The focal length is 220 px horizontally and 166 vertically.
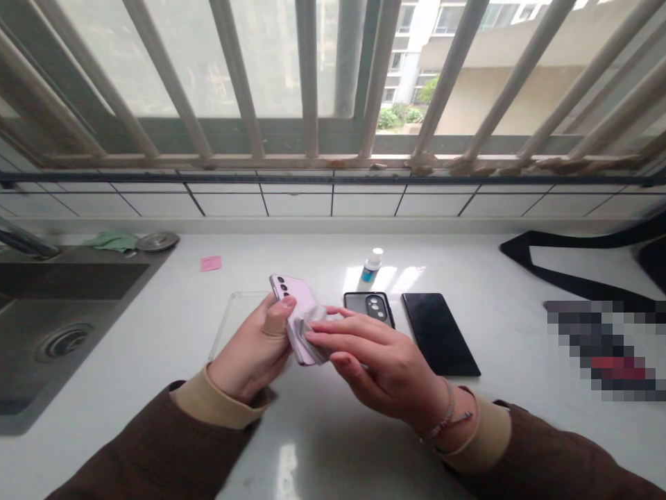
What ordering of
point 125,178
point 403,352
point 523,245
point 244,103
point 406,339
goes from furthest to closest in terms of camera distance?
point 523,245, point 125,178, point 244,103, point 406,339, point 403,352

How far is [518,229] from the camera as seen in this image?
547mm

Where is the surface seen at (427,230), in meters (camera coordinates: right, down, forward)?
(0.220, -0.061, 0.534)

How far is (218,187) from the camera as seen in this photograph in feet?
1.463

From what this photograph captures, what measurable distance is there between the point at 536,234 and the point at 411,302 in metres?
0.412

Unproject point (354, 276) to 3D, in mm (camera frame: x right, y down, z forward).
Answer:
(42, 70, 446)

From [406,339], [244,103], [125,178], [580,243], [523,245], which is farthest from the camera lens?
[580,243]

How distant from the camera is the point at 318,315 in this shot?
281 mm

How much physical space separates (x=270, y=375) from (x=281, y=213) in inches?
15.93

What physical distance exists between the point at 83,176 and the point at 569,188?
97.6 centimetres

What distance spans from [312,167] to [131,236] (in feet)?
1.536

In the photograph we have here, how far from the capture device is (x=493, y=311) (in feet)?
1.288

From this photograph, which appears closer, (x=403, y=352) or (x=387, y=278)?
(x=403, y=352)

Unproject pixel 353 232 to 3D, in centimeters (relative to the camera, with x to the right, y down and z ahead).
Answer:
(4.7, -5.5, 52.2)

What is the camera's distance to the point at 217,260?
465 millimetres

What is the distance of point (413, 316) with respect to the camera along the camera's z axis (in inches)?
14.85

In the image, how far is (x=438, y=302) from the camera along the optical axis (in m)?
0.400

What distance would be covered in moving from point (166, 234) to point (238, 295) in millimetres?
300

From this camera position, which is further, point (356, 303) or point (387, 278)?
point (387, 278)

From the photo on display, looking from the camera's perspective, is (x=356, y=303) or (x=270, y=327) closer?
(x=270, y=327)

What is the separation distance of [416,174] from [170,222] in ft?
1.843

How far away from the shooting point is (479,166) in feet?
1.421

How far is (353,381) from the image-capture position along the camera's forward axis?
0.195 meters
